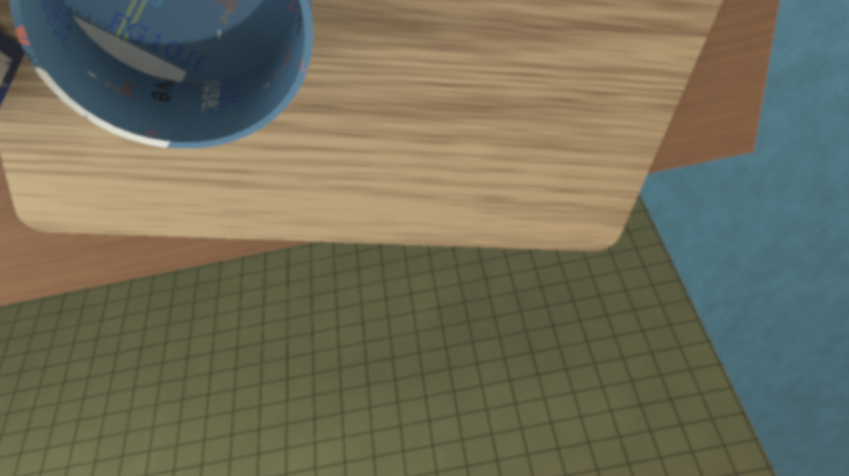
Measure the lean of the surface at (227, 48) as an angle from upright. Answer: 90 degrees
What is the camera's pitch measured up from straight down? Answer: 43 degrees
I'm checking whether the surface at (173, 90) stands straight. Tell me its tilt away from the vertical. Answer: 1 degree
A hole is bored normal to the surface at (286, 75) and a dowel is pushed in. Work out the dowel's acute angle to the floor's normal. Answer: 89 degrees
